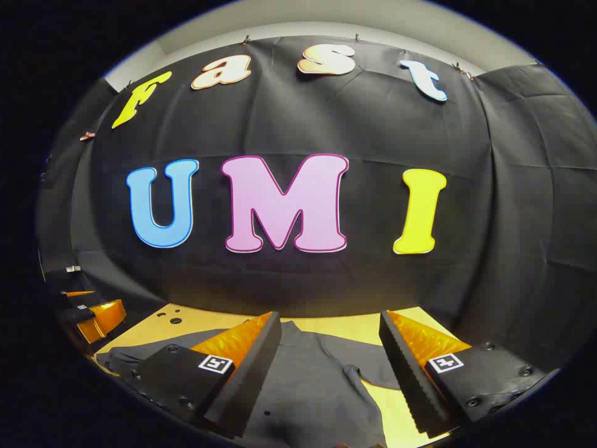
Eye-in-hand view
please estimate depth for the sleeve at (x=379, y=367)
A rough figure will do. Spell it out.
Thirty-five centimetres.
In this picture, how far from the camera is the shirt at (x=313, y=379)? A rough figure will do. Spell it out.
Thirty-three centimetres.
So how far away from us is the spot at (x=420, y=240) in this picture? A rough figure will do. Spell it out.
Fifty-seven centimetres.
Calculate the distance from the shirt at (x=313, y=379) to the sleeve at (x=379, y=367). A rough figure will do. Spell it out.
Seventeen centimetres.
Is the spot at (x=439, y=154) more distant from the camera than 22 centimetres? True or false?
True.
What's the distance between the spot at (x=439, y=154) and the spot at (x=232, y=225)? A rough figure will do. Spell it out.
Seventy-five centimetres.
